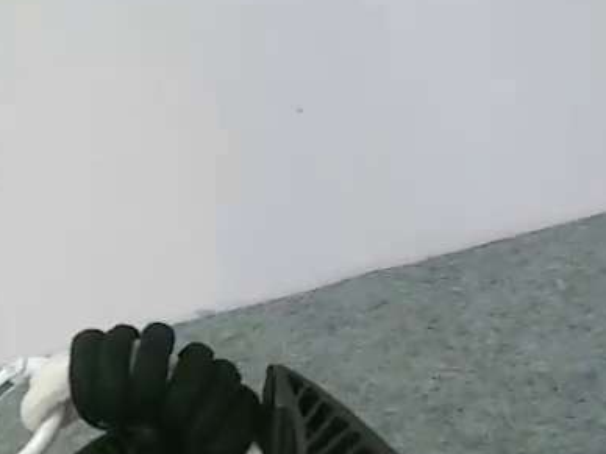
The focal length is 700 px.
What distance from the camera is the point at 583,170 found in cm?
51.2

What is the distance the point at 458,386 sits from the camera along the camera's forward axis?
38.9cm

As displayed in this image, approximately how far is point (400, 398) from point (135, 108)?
0.241 m

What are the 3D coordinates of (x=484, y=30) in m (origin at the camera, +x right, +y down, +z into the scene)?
(0.115, -0.124, 0.457)

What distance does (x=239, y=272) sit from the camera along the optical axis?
1.653 ft

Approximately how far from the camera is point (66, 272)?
1.591 ft

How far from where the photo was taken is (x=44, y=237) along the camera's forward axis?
1.549 ft

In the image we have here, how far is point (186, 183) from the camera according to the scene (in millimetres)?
470

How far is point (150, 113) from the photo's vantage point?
0.447 metres

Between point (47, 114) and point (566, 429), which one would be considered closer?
point (566, 429)

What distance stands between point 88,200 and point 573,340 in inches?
12.34

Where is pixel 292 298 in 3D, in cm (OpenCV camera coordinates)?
(-0.7, 5.3, 51.4)

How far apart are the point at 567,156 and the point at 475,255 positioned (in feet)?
0.310

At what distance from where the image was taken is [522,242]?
0.498 m

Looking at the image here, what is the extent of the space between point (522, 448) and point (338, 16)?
270mm

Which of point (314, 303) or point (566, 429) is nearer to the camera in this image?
point (566, 429)

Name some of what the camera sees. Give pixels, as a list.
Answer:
- black cord (160, 383)
